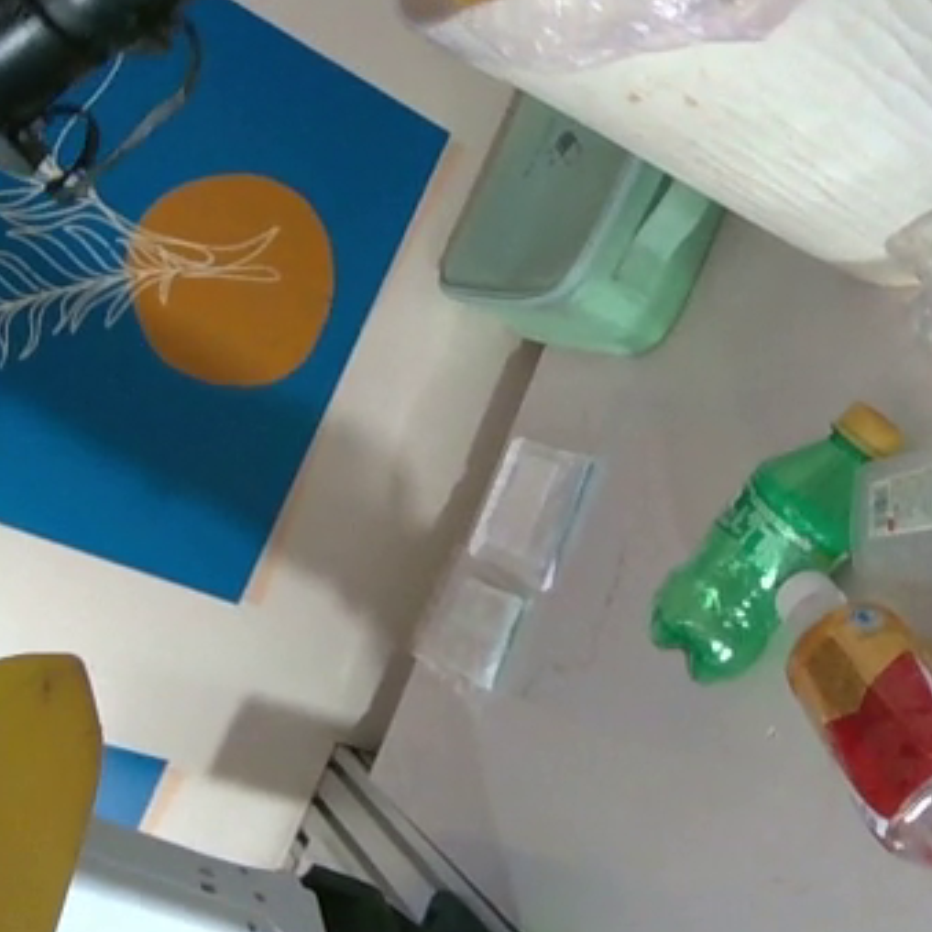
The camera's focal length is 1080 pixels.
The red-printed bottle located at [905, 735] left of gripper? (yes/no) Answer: no
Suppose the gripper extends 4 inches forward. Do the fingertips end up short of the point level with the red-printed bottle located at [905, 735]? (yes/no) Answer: yes
